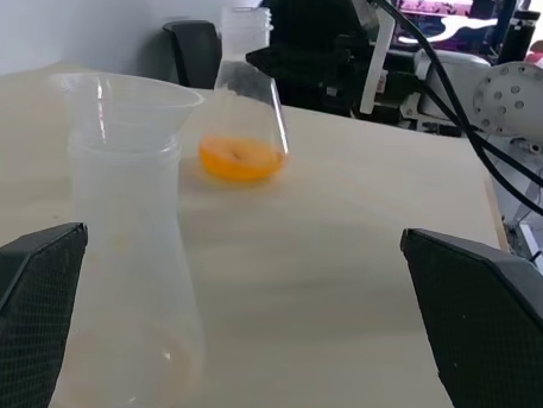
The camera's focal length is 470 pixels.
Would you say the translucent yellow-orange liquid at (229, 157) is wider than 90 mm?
Nope
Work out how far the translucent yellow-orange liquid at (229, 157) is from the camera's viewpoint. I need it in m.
0.44 m
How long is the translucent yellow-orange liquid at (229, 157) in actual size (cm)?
8 cm
